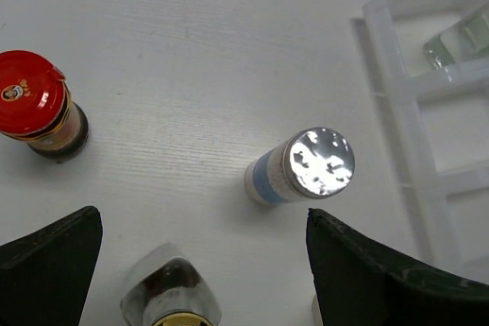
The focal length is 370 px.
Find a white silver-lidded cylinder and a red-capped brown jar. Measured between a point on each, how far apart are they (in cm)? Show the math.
White silver-lidded cylinder: at (311, 165), depth ≈ 29.6 cm
Red-capped brown jar: at (20, 94), depth ≈ 27.7 cm
Gap in the image plane ≈ 23.0 cm
Depth gap = 29.6 − 27.7 = 1.9 cm
Straight-line distance = √(gap in the image plane² + depth gap²) = √(23.0² + 1.9²) = 23.1 cm
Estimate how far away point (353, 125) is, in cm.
47.0
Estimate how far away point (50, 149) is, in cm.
35.9
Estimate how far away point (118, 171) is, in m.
0.414
